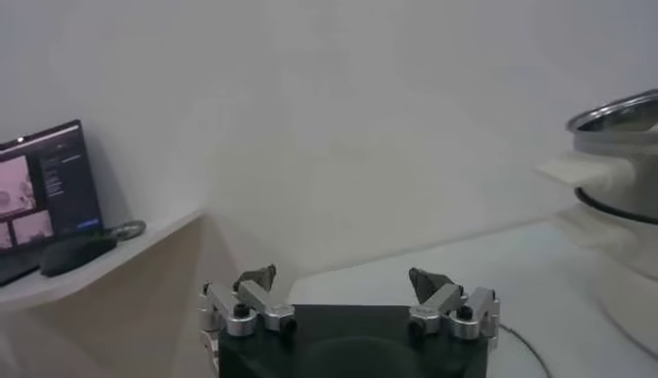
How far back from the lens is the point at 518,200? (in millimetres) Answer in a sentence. From the viewpoint of this photo, the point at 518,200 is 649 millimetres away.
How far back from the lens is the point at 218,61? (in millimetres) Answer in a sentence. From the viewpoint of this photo, the point at 218,61 is 664 millimetres away.
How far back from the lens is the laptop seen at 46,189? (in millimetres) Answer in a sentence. From the viewpoint of this photo, the laptop seen at 46,189 is 743 millimetres away.
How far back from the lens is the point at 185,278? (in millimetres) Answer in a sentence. From the viewpoint of this photo, the point at 185,278 is 800 millimetres away.
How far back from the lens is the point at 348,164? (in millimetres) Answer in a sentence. From the viewpoint of this photo, the point at 348,164 is 678 millimetres away.
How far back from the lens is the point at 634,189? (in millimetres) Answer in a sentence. From the viewpoint of this photo, the point at 634,189 is 267 millimetres away.
